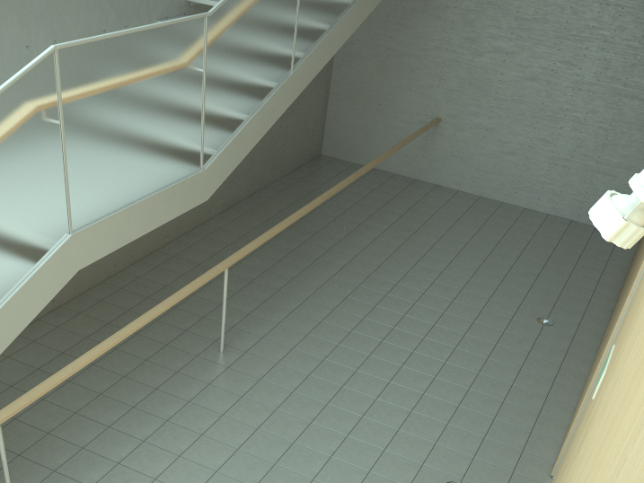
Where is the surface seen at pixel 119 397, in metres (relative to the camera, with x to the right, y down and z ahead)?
(-1.64, 1.21, 6.09)

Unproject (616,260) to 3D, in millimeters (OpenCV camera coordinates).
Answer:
(3643, 275, 10093)

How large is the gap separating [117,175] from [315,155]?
729 cm

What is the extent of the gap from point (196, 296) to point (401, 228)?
10.9 feet

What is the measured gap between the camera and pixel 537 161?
1122 cm

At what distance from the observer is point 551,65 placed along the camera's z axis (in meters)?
10.9

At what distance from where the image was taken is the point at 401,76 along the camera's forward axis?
38.3 feet

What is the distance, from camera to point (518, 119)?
11.2m

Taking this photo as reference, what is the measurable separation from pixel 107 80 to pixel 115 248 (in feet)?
3.31

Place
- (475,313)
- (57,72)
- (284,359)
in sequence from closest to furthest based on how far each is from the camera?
(57,72), (284,359), (475,313)

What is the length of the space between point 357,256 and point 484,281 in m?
1.47

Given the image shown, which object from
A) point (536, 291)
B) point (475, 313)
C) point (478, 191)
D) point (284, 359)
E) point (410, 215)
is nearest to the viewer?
point (284, 359)

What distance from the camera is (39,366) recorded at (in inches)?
250

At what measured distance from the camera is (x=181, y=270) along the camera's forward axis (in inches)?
328

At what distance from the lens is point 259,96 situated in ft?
22.1

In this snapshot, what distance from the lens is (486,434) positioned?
20.6 feet

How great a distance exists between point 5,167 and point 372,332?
13.8 feet

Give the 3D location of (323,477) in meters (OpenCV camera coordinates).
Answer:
(0.03, 1.69, 5.48)

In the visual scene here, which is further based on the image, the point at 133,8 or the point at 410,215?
the point at 410,215

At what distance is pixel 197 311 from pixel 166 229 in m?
1.58

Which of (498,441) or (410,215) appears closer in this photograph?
(498,441)

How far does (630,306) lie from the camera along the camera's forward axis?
12.8 feet
